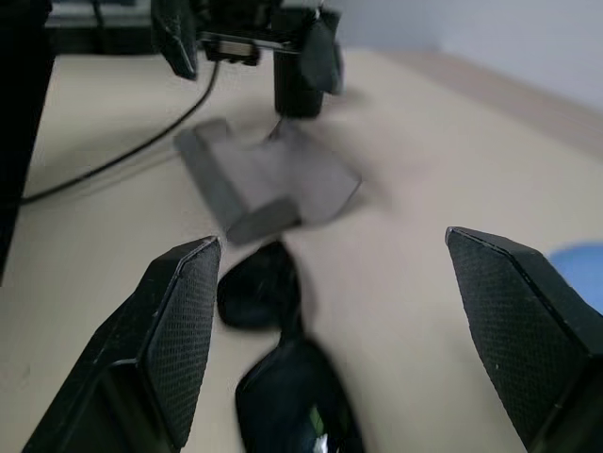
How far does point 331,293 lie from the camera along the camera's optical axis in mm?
230

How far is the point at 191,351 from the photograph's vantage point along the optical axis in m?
0.077

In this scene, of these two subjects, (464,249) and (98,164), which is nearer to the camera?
(464,249)

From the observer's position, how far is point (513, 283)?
0.236 ft

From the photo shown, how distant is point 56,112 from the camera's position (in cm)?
38.6

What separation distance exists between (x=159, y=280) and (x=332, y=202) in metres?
0.232

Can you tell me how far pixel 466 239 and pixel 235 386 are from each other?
0.136 metres

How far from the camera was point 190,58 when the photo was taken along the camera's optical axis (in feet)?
0.555

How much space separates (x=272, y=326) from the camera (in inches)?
8.04

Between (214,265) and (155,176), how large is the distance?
0.797 ft

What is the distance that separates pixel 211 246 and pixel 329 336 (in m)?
0.129

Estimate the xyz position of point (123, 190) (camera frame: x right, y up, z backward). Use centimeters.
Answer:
(-13.8, 2.9, -29.5)

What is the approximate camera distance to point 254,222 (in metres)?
0.257

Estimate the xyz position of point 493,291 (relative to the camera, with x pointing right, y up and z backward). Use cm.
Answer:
(4.2, -1.4, -7.9)

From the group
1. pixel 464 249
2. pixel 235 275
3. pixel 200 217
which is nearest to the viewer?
pixel 464 249

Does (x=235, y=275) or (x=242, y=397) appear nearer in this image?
(x=242, y=397)

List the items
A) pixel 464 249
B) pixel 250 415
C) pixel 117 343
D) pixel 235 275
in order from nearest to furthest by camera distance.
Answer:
pixel 117 343
pixel 464 249
pixel 250 415
pixel 235 275

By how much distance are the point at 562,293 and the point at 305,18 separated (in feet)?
0.727

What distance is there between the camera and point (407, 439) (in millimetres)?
164

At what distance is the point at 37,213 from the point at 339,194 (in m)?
0.226

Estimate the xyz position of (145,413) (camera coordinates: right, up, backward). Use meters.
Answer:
(-0.025, -0.031, -0.062)

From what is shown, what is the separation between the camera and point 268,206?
25.7 centimetres

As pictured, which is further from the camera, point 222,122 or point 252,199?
point 222,122
